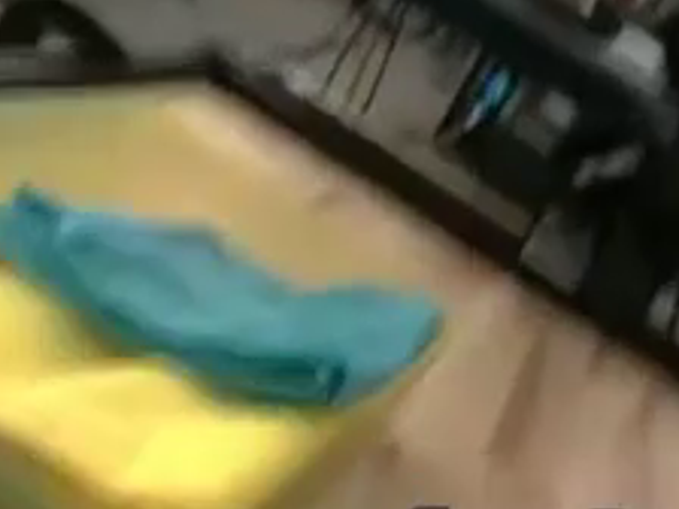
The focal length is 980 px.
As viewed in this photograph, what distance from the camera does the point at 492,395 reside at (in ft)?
1.374

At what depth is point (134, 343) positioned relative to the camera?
30.9 centimetres

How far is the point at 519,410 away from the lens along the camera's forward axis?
1.382 feet

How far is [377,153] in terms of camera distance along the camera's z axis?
1.929 feet

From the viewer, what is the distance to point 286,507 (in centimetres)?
29.5

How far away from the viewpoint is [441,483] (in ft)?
1.134

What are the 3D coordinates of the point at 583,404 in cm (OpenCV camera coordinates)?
(11.7, 7.2, 45.7)

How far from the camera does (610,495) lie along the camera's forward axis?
0.401 meters

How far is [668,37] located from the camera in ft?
2.032

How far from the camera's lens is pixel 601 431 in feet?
1.459

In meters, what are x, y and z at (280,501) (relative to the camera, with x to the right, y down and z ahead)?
(-0.018, 0.075, 0.293)
